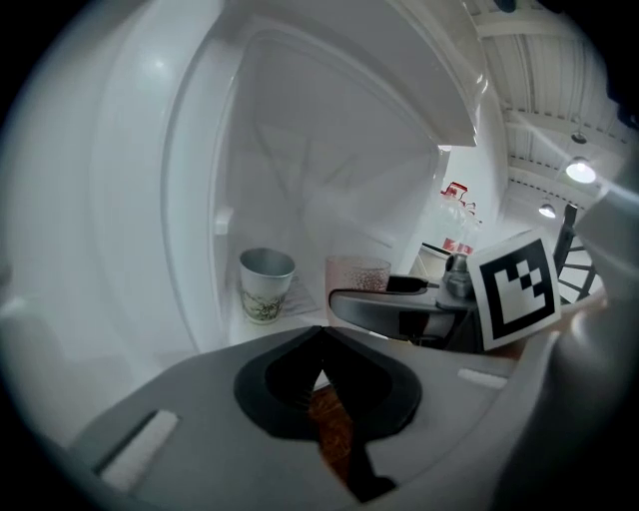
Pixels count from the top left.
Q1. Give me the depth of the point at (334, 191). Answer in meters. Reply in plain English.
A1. From where the picture was taken, the point at (334, 191) is about 0.293m away.

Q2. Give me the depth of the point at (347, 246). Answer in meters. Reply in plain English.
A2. From where the picture was taken, the point at (347, 246) is about 0.320m away.

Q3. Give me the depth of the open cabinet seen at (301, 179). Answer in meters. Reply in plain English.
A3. From where the picture was taken, the open cabinet seen at (301, 179) is about 0.252m away.

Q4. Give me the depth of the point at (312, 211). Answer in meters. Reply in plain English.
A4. From where the picture was taken, the point at (312, 211) is about 0.289m away.

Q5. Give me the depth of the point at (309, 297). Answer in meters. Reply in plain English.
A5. From where the picture was taken, the point at (309, 297) is about 0.285m away.

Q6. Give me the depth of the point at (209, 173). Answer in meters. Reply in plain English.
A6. From where the picture was taken, the point at (209, 173) is about 0.072m away.

